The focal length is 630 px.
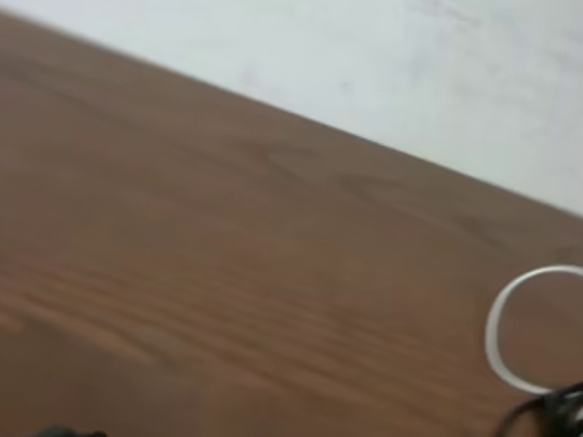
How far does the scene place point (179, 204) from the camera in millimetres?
431

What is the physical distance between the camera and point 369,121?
60.3cm

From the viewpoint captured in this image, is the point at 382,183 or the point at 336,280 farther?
the point at 382,183

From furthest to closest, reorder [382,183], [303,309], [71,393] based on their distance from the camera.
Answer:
[382,183], [303,309], [71,393]

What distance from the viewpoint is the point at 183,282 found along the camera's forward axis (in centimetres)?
36.7

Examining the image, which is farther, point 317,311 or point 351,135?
point 351,135

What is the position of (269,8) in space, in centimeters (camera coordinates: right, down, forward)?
(-1.7, -18.4, 56.5)

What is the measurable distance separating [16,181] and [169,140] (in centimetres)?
12.3

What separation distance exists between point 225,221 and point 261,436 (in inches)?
6.75

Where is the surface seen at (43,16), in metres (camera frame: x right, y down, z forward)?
(-0.214, -0.177, 0.597)

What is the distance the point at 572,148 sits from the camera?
0.59 meters

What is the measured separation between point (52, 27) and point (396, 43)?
0.31m

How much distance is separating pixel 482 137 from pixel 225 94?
0.25 m

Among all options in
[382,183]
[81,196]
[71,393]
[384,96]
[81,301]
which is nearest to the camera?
[71,393]

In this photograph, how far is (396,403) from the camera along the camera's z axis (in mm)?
332

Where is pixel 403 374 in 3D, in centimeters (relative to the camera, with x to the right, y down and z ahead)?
(6.5, 9.0, 35.2)

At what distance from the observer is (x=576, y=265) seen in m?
0.53

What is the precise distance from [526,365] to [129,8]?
0.45 meters

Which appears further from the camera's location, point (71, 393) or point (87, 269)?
point (87, 269)

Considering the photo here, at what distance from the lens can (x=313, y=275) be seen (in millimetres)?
408

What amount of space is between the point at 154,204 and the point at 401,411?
0.21 metres

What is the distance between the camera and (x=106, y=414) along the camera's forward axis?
0.925 ft

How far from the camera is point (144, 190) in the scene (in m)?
0.43
